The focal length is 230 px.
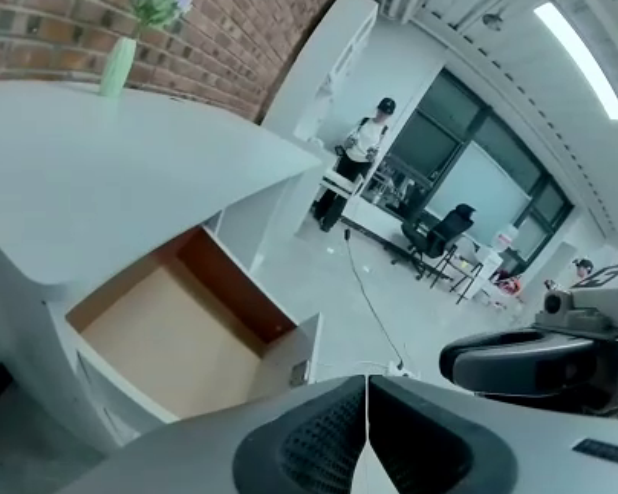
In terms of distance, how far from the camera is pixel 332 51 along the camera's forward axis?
1417 mm

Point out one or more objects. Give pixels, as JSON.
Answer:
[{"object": "vase", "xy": [117, 68]}]

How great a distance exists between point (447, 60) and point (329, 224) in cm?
276.4

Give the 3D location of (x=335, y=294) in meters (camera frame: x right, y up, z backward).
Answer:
(0.195, -0.359, -1.709)

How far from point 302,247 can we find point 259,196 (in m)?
1.22

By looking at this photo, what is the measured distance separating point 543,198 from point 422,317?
3521 mm

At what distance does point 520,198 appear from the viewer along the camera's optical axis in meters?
2.86

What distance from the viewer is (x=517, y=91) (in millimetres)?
2036

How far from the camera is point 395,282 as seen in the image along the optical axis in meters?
2.37

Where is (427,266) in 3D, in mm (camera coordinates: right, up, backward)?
(1660, -271, -2942)

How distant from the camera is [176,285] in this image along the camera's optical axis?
437 mm

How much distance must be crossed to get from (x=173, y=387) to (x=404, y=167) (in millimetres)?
3513

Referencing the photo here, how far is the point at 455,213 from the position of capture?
106.24 inches

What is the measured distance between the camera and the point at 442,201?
3.19m

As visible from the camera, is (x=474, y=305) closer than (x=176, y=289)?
No

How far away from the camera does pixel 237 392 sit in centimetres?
39.2

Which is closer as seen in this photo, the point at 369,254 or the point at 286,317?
the point at 286,317

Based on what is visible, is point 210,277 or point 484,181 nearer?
point 210,277
